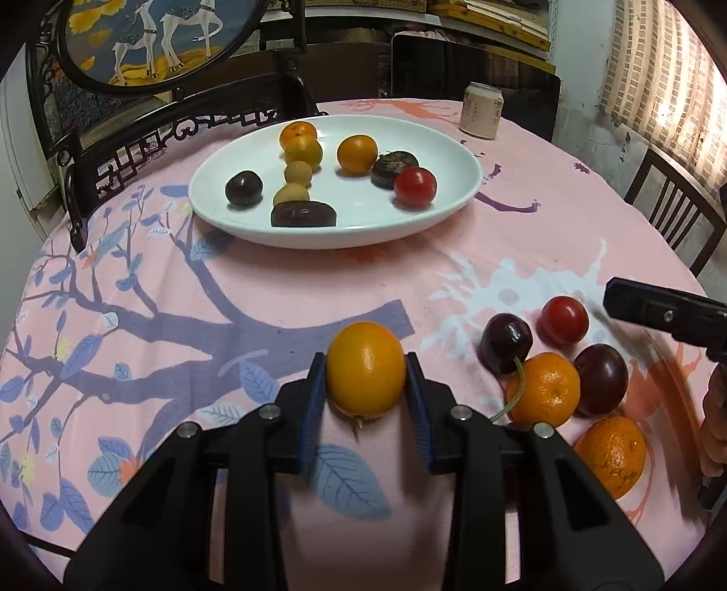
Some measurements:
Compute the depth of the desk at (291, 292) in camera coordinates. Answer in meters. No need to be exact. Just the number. 0.16
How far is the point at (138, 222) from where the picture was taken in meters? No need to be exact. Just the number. 0.21
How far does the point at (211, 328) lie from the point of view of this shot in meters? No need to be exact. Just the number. 0.14
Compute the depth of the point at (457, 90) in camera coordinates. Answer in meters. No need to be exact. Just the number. 1.75
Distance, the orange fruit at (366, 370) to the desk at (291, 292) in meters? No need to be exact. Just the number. 0.08
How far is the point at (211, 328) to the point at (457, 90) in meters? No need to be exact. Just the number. 2.44
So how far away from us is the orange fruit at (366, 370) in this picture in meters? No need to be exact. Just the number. 0.10
